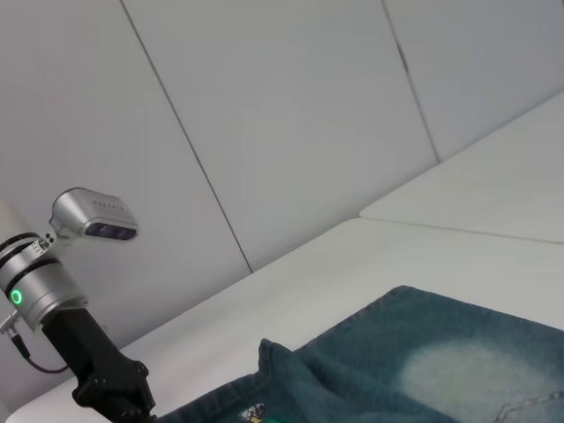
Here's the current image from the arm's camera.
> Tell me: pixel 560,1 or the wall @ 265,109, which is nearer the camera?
wall @ 265,109
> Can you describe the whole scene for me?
A robot arm with a silver camera mounted on it and a black gripper reaches in from the left toward a piece of blue-green denim clothing. The clothing lies on a white surface, with pale grey panels behind it. The view is tilted, so the edge of the surface runs diagonally.
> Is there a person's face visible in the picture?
No, there isn't.
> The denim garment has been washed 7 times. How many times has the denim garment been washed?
It has been washed 7 times.
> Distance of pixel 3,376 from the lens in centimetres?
80.8
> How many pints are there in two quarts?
There are four pints in two quarts.
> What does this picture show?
It shows a robot arm with a black gripper beside a denim garment lying on a white surface.
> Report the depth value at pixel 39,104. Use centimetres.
79.0
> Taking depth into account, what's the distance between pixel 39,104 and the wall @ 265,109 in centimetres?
31.7
